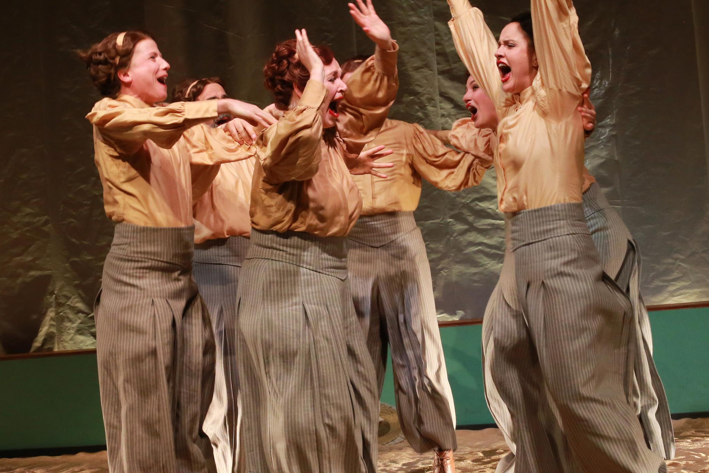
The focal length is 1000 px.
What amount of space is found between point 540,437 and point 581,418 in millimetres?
321

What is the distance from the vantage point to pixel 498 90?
3.00 metres

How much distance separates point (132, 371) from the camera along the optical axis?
9.10 feet

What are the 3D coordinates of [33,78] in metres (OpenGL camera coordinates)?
(-1.91, 0.94, -5.97)

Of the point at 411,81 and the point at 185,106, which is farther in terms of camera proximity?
the point at 411,81

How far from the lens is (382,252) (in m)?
3.72

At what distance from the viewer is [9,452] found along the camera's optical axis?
17.9 ft

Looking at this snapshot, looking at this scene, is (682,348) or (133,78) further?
(682,348)

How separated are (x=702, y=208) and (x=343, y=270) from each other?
286 centimetres

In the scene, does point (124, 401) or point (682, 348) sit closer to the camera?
point (124, 401)

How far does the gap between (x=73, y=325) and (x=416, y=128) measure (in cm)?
278

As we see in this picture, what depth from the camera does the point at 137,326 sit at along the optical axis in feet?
9.16

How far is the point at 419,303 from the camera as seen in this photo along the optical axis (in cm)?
372

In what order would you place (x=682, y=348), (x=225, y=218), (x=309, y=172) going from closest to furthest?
(x=309, y=172)
(x=225, y=218)
(x=682, y=348)

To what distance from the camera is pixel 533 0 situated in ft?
8.94

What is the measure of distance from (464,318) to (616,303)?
103 inches

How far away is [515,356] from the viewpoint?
9.55ft

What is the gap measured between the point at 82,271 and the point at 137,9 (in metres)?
1.55

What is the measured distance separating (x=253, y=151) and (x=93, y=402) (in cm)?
255

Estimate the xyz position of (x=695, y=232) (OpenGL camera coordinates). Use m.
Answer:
(1.72, 0.02, -5.03)

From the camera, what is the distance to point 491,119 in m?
3.44

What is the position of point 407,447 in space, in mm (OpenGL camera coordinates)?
(257, -1015, -4796)

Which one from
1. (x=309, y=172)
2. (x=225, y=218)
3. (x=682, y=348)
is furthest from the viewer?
(x=682, y=348)
